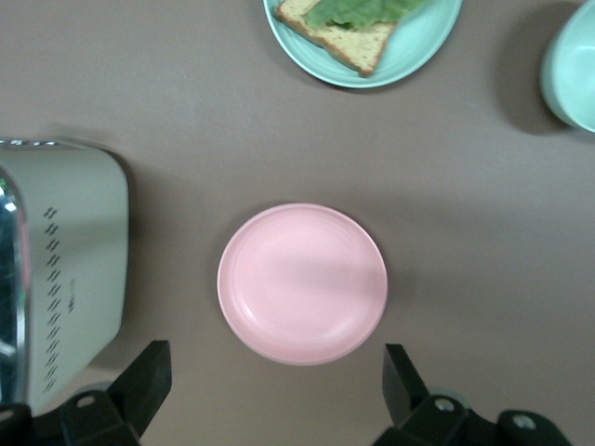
The spot at pixel (278,333) is at a depth of 454 mm.
The spot at pixel (39,27) and the spot at pixel (484,98) are 493 mm apart.
The z-distance from the camera to the spot at pixel (187,383) is 480 mm.
A string stretched from the spot at pixel (278,333) to the spot at pixel (55,248) would measure 263 mm.
Measured in 3D, the distance from the spot at pixel (520,240) to the spot at pixel (234,14) is 414 mm.
The spot at pixel (520,240) sits 426 mm from the camera.
The spot at pixel (484,98) sits deeper in the scene than the spot at pixel (55,248), by 99 mm.
The spot at pixel (234,14) is at a depth of 382 mm.
